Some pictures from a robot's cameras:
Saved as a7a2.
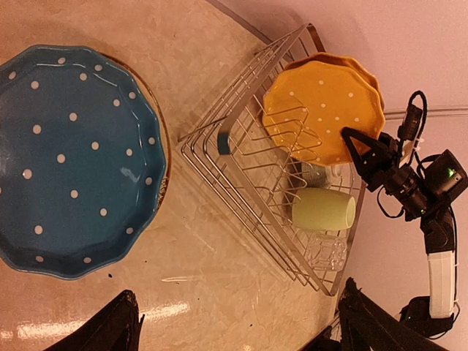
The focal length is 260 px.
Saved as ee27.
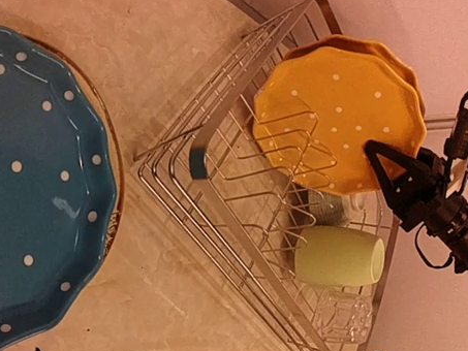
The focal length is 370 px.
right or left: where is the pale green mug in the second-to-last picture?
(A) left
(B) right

(B) right

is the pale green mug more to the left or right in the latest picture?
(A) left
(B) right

(B) right

